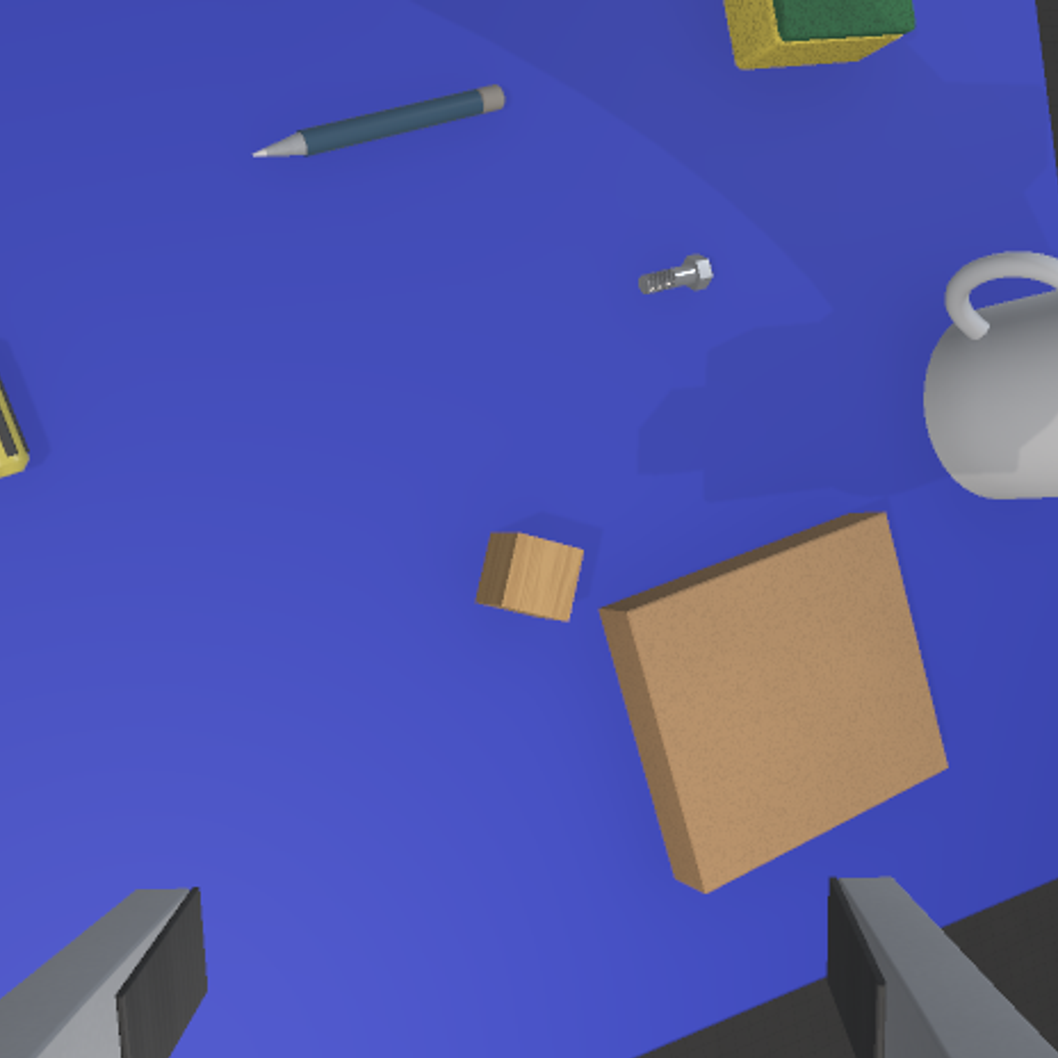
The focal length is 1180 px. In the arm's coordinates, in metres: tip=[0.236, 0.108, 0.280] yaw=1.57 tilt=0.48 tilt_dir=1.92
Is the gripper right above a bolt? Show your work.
Bolt: at (678, 277)
Going straight down, the gripper lands at: (192, 685)
Gap right in the picture: about 0.189 m
Gap up in the picture: about 0.151 m
Picture right, in the arm's axes = (cos(yaw), sin(yaw)) = (cos(1.57), sin(1.57)) = (0.001, 1.000)
Picture up, in the arm's axes = (-sin(yaw), cos(yaw)) = (-1.000, 0.001)
Move = gap right * picture right + gap up * picture up = 0.189 * (0.001, 1.000) + 0.151 * (-1.000, 0.001) = (-0.151, 0.189) m
New position = tip + move = (0.236, 0.108) + (-0.151, 0.189) = (0.085, 0.297) m
Distance to move = sqrt((-0.151)^2 + 0.189^2) = 0.242 m
Lined up (within 0.02 m)? 0.242 >= 0.02, so no
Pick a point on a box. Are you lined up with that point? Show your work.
Box: at (774, 696)
Going straight down, the gripper lands at: (192, 685)
Gap right in the picture: about 0.221 m
Gap up in the picture: about -0.019 m
Picture right, in the arm's axes = (cos(yaw), sin(yaw)) = (cos(1.57), sin(1.57)) = (0.001, 1.000)
Picture up, in the arm's axes = (-sin(yaw), cos(yaw)) = (-1.000, 0.001)
Move = gap right * picture right + gap up * picture up = 0.221 * (0.001, 1.000) + (-0.019) * (-1.000, 0.001) = (0.019, 0.221) m
New position = tip + move = (0.236, 0.108) + (0.019, 0.221) = (0.255, 0.329) m
Distance to move = sqrt(0.019^2 + 0.221^2) = 0.222 m
Lined up (within 0.02 m)? 0.222 >= 0.02, so no
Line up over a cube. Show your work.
Cube: at (530, 575)
Going straight down, the gripper lands at: (192, 685)
Gap right in the picture: about 0.114 m
Gap up in the picture: about 0.034 m
Picture right, in the arm's axes = (cos(yaw), sin(yaw)) = (cos(1.57), sin(1.57)) = (0.001, 1.000)
Picture up, in the arm's axes = (-sin(yaw), cos(yaw)) = (-1.000, 0.001)
Move = gap right * picture right + gap up * picture up = 0.114 * (0.001, 1.000) + 0.034 * (-1.000, 0.001) = (-0.034, 0.114) m
New position = tip + move = (0.236, 0.108) + (-0.034, 0.114) = (0.202, 0.222) m
Distance to move = sqrt((-0.034)^2 + 0.114^2) = 0.119 m
Lined up to begin with (within 0.02 m)? 0.119 >= 0.02, so no
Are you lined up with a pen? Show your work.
Pen: at (388, 121)
Going straight down, the gripper lands at: (192, 685)
Gap right in the picture: about 0.071 m
Gap up in the picture: about 0.197 m
Picture right, in the arm's axes = (cos(yaw), sin(yaw)) = (cos(1.57), sin(1.57)) = (0.001, 1.000)
Picture up, in the arm's axes = (-sin(yaw), cos(yaw)) = (-1.000, 0.001)
Move = gap right * picture right + gap up * picture up = 0.071 * (0.001, 1.000) + 0.197 * (-1.000, 0.001) = (-0.197, 0.071) m
New position = tip + move = (0.236, 0.108) + (-0.197, 0.071) = (0.039, 0.179) m
Distance to move = sqrt((-0.197)^2 + 0.071^2) = 0.209 m
Lined up (within 0.02 m)? 0.209 >= 0.02, so no
